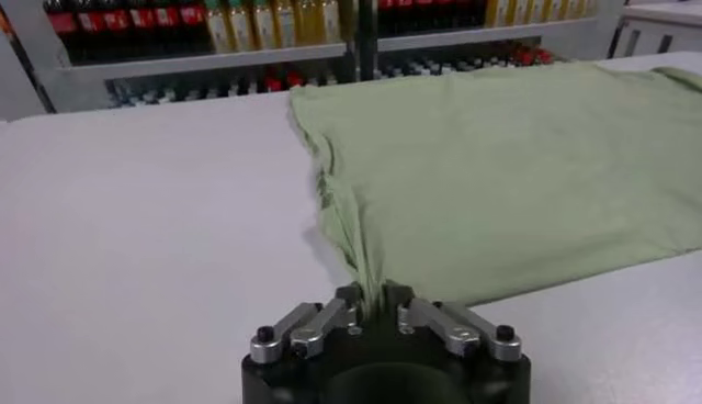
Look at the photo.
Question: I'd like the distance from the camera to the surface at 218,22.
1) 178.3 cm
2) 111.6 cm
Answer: 2) 111.6 cm

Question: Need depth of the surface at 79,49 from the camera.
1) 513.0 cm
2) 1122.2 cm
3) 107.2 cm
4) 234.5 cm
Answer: 3) 107.2 cm

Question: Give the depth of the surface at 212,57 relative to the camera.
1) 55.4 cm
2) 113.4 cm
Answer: 2) 113.4 cm

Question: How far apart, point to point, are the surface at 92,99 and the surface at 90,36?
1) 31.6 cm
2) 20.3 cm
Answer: 2) 20.3 cm

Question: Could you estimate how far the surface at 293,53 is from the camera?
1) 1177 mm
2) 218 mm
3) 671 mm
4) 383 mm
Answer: 1) 1177 mm

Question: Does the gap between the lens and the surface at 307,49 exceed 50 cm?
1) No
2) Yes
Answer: 2) Yes

